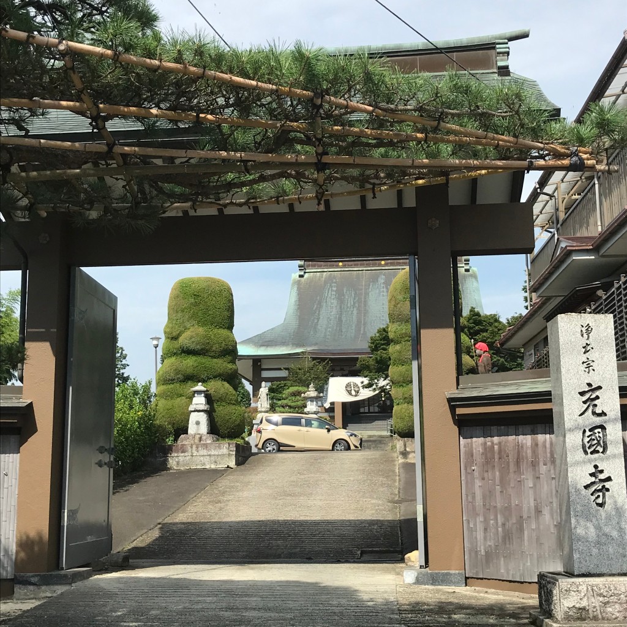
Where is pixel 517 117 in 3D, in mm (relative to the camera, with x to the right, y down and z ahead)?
(1515, -1456, 5645)

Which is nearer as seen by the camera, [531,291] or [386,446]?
[531,291]

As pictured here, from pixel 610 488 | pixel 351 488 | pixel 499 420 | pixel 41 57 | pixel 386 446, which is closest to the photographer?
pixel 41 57

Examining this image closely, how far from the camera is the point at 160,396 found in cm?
1886

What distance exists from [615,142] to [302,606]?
14.1 feet

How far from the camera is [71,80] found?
4754mm

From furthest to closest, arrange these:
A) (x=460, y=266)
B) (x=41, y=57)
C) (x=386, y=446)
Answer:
1. (x=460, y=266)
2. (x=386, y=446)
3. (x=41, y=57)

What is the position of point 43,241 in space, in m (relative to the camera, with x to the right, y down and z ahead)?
(-2.67, -0.71, 7.53)

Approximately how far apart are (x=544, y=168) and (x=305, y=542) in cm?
607

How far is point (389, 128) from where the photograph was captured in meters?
5.78

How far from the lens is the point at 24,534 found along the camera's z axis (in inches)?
279

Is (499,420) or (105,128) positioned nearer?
(105,128)

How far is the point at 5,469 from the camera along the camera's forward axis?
721 cm

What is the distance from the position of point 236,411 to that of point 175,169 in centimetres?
1349

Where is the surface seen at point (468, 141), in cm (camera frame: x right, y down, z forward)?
(117, -129, 571)

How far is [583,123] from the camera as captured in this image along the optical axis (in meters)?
5.88

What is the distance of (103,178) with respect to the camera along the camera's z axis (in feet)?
20.8

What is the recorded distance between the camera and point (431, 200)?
732 centimetres

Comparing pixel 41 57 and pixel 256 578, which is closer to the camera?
pixel 41 57

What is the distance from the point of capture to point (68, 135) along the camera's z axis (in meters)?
6.50

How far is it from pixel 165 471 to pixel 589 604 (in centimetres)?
1292

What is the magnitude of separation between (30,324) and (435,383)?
395 cm

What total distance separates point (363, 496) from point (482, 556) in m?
6.52
